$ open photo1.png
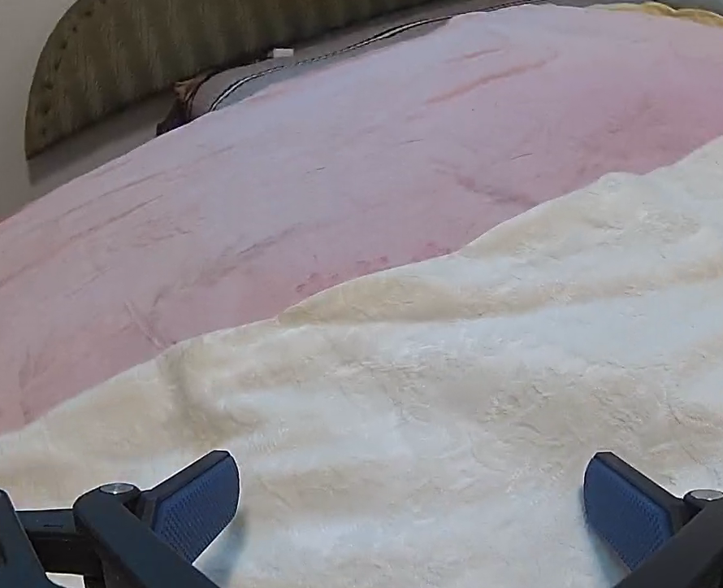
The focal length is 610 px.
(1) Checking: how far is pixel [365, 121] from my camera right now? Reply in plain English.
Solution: Looks like 46.1 cm.
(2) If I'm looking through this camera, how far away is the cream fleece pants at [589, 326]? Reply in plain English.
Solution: Approximately 17.8 cm.
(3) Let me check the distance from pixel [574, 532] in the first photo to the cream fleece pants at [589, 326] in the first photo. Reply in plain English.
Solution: That's roughly 7.1 cm.
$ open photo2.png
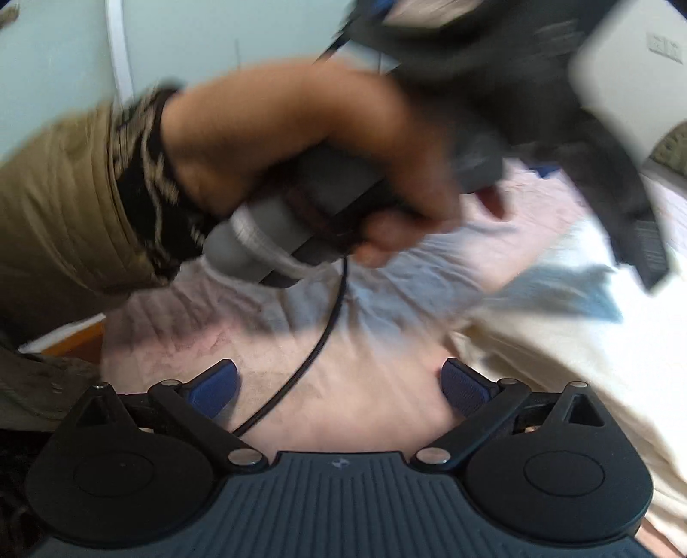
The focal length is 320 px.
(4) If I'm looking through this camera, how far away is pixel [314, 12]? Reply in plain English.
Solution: Maybe 63.9 cm.
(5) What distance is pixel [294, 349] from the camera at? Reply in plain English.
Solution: Close to 16.3 cm.
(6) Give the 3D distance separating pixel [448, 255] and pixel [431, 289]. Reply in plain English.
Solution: Somewhere around 3.8 cm.
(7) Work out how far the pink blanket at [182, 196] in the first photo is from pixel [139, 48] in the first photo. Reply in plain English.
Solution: I'd say 101.8 cm.
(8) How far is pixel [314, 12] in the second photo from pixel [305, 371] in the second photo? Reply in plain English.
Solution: Roughly 93.8 cm.
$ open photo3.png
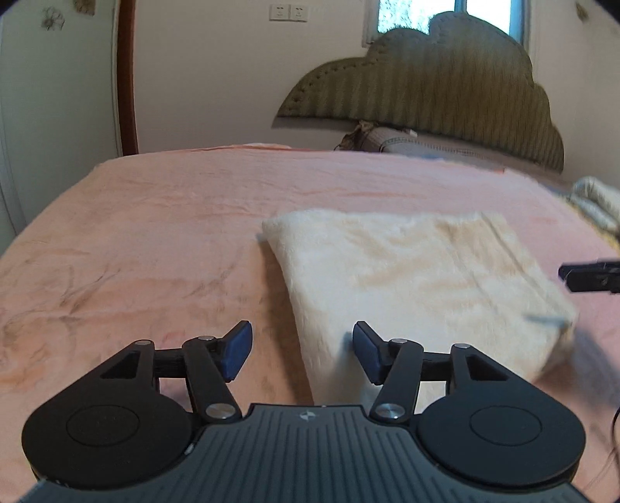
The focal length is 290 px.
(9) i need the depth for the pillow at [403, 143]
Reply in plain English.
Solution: That's 99.9 cm.
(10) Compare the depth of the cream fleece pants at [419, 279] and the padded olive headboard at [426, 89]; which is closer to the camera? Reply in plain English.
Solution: The cream fleece pants is nearer.
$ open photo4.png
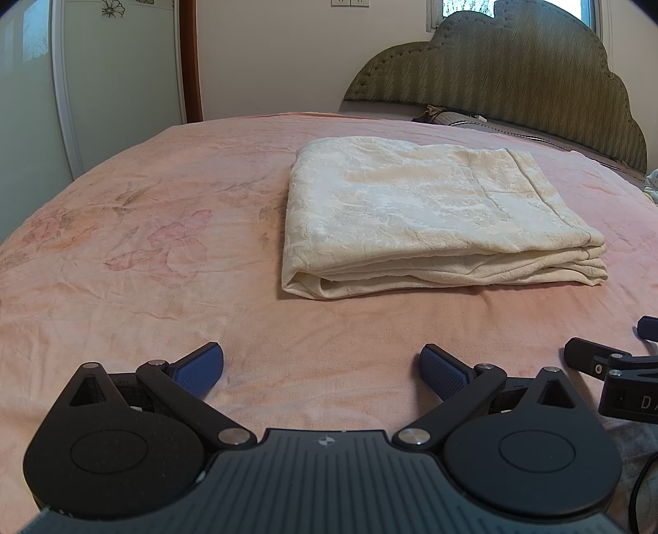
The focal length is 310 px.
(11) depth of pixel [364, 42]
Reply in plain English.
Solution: About 109.2 cm.
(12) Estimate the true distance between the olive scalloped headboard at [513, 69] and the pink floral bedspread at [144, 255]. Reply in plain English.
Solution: Somewhere around 166.4 cm.
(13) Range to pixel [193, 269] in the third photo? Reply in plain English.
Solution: The camera is 25.4 cm from pixel [193, 269] in the third photo.
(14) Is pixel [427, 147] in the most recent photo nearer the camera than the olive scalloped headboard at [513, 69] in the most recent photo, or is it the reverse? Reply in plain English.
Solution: Pixel [427, 147] in the most recent photo, it seems.
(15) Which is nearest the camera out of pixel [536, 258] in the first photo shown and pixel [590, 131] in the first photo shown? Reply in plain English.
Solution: That's pixel [536, 258] in the first photo shown.
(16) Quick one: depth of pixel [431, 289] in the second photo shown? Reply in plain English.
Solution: That's 18.9 cm.
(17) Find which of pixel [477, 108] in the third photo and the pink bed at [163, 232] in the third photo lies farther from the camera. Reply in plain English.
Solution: Pixel [477, 108] in the third photo is more distant.
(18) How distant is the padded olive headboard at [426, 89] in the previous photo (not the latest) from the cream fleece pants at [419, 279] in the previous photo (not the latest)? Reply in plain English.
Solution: ~139.4 cm
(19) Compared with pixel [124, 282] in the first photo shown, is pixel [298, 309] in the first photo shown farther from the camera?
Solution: no
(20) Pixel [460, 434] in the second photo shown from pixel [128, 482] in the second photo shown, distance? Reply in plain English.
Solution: Estimated: 7.0 cm.
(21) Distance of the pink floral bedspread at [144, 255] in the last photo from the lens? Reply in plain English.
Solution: It's 20.6 cm away.
